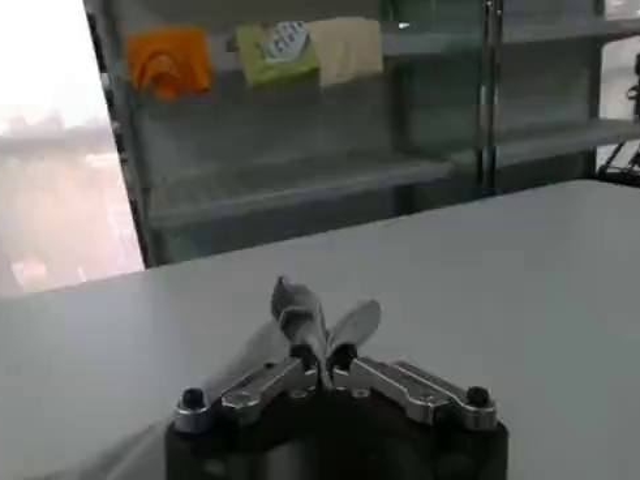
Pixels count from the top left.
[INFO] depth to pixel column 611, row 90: 197 cm
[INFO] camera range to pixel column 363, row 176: 126 cm
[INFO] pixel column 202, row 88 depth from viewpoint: 101 cm
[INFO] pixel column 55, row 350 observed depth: 40 cm
